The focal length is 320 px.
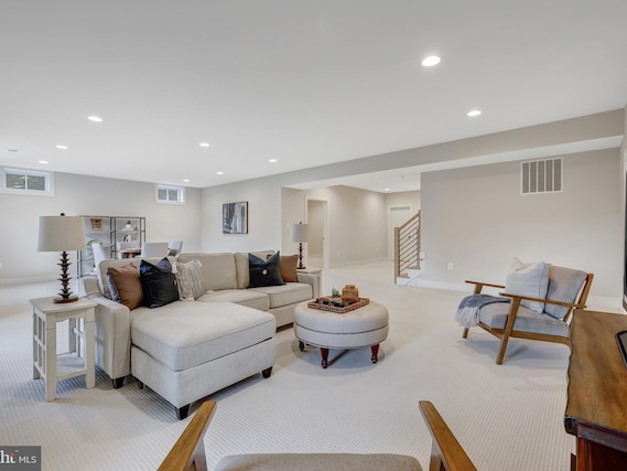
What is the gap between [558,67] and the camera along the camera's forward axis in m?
2.69

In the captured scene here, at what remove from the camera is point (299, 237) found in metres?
4.96

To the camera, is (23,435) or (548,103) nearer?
(23,435)

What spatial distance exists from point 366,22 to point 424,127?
241 centimetres

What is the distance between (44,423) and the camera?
1894 millimetres

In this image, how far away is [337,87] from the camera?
3.07 meters

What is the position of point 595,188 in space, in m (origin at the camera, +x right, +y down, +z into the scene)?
(3.95, -0.66, 4.39)

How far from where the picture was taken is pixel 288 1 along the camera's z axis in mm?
1927

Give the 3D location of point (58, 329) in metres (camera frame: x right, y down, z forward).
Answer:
(-2.87, 1.05, 3.60)

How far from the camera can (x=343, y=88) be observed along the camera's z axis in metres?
3.09

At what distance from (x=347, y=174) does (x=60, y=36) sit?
4.69 meters

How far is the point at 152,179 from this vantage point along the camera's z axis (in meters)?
8.48

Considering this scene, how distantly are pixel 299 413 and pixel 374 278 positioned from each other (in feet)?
17.7

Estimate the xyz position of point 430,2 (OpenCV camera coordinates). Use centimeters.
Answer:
(71, -142, 192)

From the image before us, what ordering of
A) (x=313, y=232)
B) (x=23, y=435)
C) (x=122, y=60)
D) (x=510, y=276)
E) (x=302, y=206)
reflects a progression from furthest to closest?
(x=313, y=232) → (x=302, y=206) → (x=510, y=276) → (x=122, y=60) → (x=23, y=435)

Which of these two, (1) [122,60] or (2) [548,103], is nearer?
(1) [122,60]

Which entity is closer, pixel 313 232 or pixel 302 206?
pixel 302 206

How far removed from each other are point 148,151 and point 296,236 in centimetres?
306

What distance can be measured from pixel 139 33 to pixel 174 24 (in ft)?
0.98

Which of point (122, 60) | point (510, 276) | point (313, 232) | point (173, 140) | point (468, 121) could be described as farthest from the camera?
point (313, 232)

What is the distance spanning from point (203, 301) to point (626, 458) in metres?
2.91

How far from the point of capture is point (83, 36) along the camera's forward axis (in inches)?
88.8

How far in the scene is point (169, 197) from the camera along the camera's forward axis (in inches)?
379
